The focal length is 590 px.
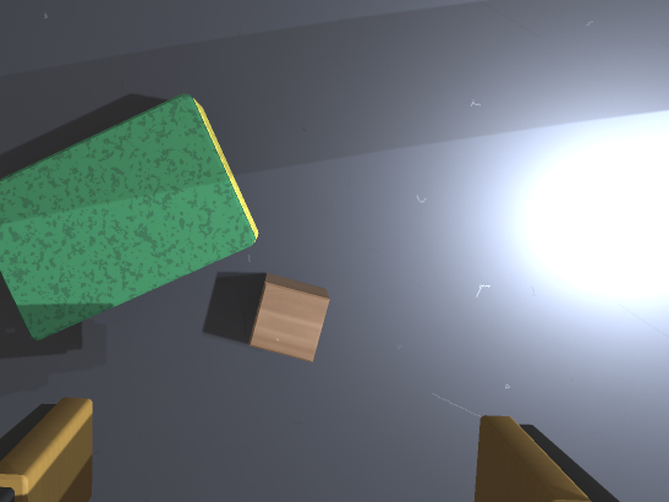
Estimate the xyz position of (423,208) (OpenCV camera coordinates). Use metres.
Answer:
(0.034, -0.016, 0.233)

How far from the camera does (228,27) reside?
220mm

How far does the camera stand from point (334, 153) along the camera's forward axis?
0.749ft

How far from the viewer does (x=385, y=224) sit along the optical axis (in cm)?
23.3

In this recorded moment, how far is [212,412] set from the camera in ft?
0.771

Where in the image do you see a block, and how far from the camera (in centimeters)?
(289, 317), 20.9 centimeters

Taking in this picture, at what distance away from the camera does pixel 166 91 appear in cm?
22.0

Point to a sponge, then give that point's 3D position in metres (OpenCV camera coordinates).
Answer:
[113,217], at (-0.076, -0.012, 0.196)

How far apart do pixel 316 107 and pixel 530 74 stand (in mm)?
81

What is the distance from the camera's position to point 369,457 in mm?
242

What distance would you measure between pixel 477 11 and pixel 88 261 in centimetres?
16.9

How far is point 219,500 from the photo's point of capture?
23.9 centimetres

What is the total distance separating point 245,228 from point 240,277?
36 mm

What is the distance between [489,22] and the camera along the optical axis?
0.748ft

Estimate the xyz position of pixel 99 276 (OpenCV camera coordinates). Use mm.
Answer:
(-81, 9, 198)
